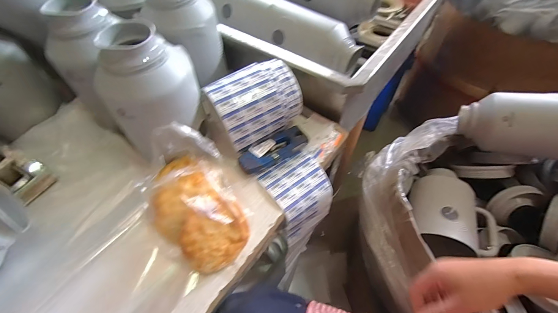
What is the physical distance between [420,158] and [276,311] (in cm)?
46.2

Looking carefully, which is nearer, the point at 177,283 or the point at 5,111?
the point at 177,283

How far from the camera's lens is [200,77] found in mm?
511

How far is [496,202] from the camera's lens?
0.598 meters

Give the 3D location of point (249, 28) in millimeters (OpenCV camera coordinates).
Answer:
(-67, -294, 608)

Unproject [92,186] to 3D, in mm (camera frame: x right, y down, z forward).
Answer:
(-308, 50, 435)

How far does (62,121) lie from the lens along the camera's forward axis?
18.47 inches

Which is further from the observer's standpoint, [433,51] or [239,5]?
[433,51]

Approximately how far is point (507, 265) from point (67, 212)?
601mm

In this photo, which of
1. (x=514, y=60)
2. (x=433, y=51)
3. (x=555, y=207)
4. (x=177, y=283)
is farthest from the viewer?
(x=433, y=51)

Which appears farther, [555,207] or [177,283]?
[555,207]

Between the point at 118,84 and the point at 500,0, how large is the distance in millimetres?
1205

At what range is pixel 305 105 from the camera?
54.7 cm

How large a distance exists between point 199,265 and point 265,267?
71.5 cm

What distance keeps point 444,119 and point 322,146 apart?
1.304 feet

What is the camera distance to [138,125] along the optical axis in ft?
1.201

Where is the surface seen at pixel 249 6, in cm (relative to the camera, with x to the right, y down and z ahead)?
(-7.0, -35.7, 62.8)

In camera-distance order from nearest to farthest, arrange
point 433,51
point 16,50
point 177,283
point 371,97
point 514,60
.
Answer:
point 177,283 < point 16,50 < point 371,97 < point 514,60 < point 433,51

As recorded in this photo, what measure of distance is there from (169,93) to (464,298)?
1.534 feet

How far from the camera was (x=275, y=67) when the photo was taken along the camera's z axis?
459 mm

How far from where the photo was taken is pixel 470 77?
1.081m

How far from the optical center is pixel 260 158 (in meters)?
0.461

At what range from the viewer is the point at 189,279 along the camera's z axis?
0.364 metres
